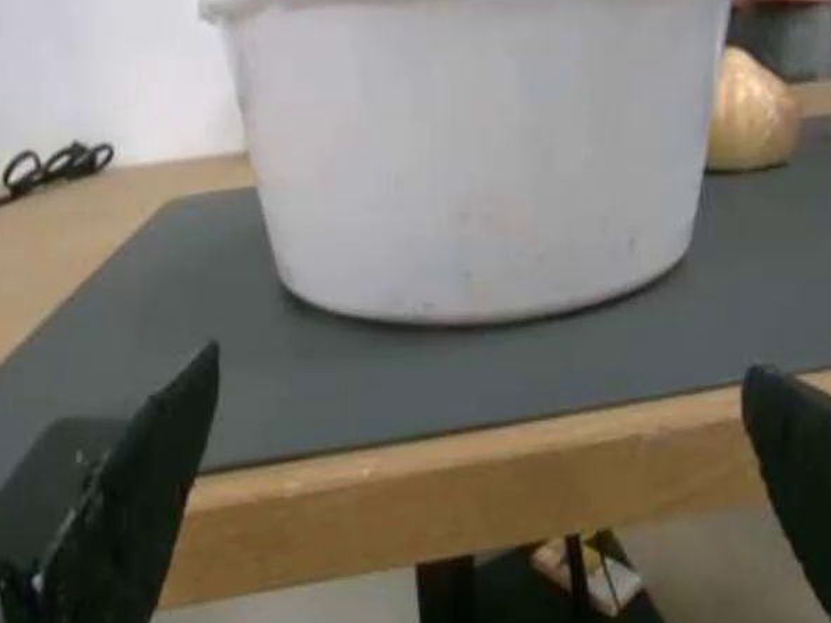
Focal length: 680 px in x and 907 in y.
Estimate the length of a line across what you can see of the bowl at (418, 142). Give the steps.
True size ≈ 17.6 cm
Edge pixels: (252, 160), (712, 111)
Size in pixels = √((712 - 252)² + (160 - 111)²) = 463 px
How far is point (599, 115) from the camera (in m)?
0.222
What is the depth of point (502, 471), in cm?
18.4
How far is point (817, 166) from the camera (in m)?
0.399
